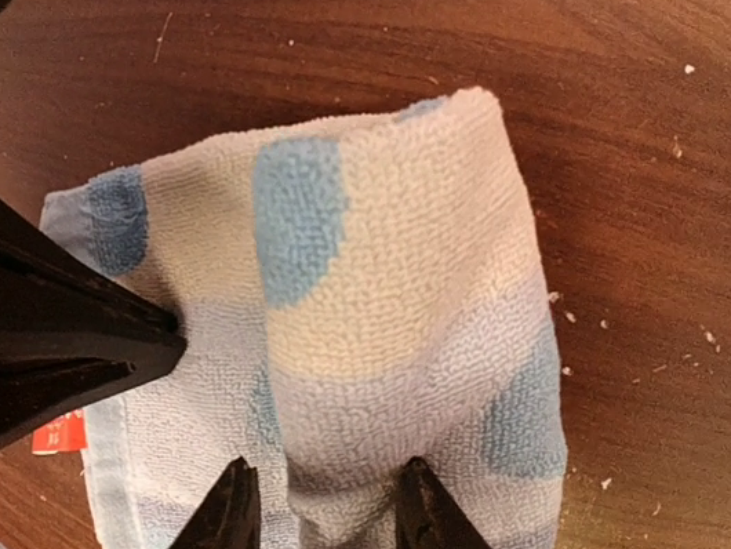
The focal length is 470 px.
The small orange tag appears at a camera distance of 131 mm.
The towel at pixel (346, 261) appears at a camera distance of 79 mm.
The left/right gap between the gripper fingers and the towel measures 3 mm to the right.
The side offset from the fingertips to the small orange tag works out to 87 mm to the left.
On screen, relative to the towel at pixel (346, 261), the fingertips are lower.
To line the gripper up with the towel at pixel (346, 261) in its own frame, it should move 3 mm to the right and 51 mm up.
